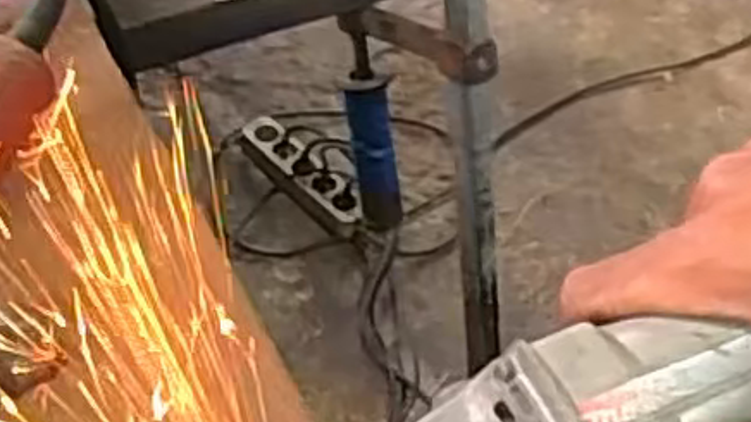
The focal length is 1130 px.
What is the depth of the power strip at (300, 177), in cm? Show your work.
Edges: (244, 124), (359, 224)
Physical span ≈ 23.0 cm
Span in the image = √((359 − 244)² + (224 − 124)²) = 152 px
Distance = focal length × physical span ÷ span in the image = 1130 × 23.0 ÷ 152 = 171.0 cm
